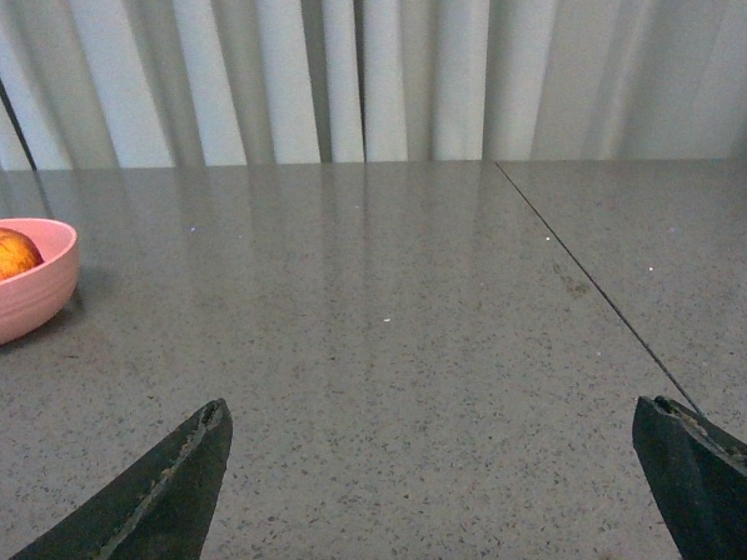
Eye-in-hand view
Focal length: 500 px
Input: I need the approach-axis distance from the fingertips to the bowl at (28, 300).
Output: 19.1 cm
Input: sideways offset the bowl at (28, 300) vs gripper
Output: 22.7 cm left
